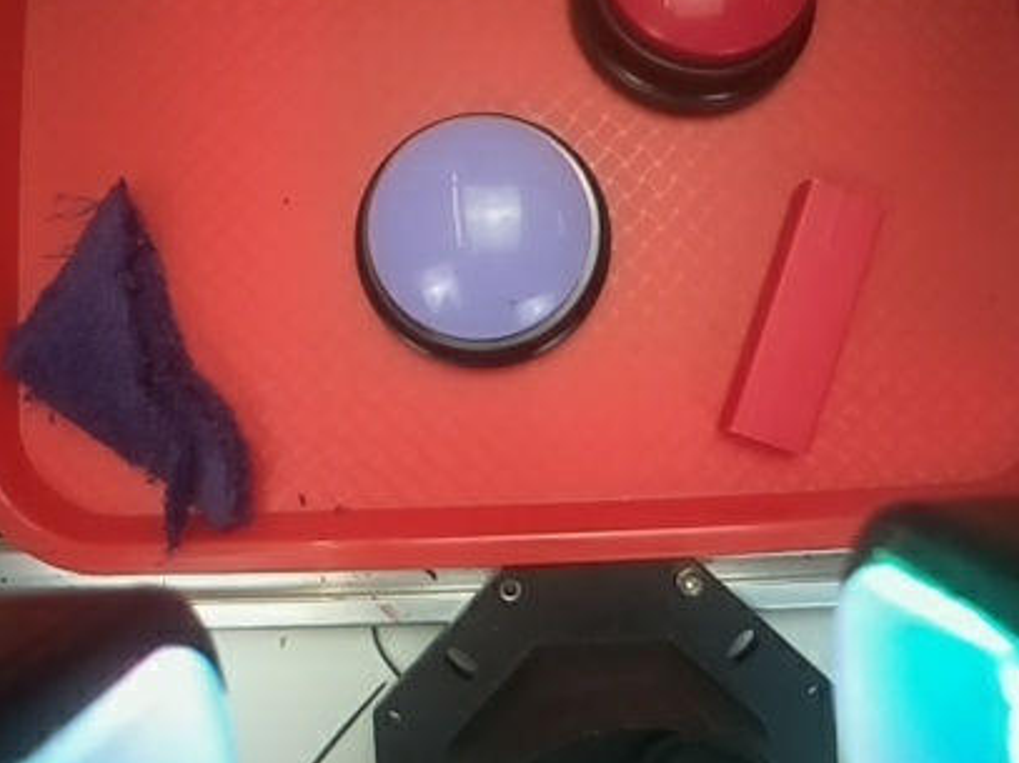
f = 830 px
(1) Width across the purple button at [481, 231], please.
Solution: 3.1 inches
(2) the depth at the folded purple cloth at [128, 368]?
Solution: 10.4 inches
(3) How far into the scene is the purple button at [481, 231], counting from the camera?
Solution: 10.2 inches
